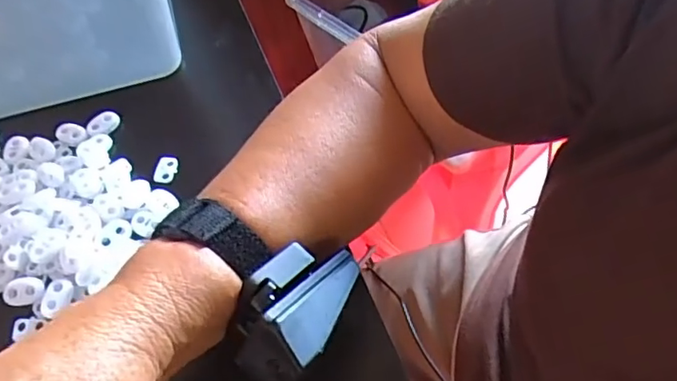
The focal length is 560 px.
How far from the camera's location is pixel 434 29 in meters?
0.294

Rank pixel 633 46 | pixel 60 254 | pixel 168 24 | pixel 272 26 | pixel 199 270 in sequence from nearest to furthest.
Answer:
pixel 633 46 → pixel 199 270 → pixel 60 254 → pixel 168 24 → pixel 272 26

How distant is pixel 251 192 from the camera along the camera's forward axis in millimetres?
266

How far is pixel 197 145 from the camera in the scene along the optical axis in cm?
45.3

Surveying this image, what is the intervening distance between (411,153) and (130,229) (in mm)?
176

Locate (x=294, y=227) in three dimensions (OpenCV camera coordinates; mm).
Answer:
(-21, 18, 270)

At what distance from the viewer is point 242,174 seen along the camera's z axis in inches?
10.88

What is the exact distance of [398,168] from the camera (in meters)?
0.314

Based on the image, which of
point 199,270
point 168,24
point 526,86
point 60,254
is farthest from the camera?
point 168,24

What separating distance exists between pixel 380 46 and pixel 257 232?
0.139 meters

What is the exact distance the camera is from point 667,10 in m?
0.184

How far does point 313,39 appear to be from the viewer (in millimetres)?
691

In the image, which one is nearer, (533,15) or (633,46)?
(633,46)

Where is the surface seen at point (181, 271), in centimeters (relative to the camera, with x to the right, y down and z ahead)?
(-6.4, 3.3, 23.1)

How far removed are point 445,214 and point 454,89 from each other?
1.538ft

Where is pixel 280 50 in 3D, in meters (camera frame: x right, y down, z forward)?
(-0.104, -0.257, 1.020)

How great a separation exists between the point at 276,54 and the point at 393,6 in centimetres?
25.0

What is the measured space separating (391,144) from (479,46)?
0.229ft

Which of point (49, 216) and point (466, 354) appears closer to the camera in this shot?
point (49, 216)

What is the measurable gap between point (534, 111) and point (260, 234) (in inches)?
5.83

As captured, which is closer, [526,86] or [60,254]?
[526,86]

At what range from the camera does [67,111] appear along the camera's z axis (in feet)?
1.327

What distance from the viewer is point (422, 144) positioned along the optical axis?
326 mm
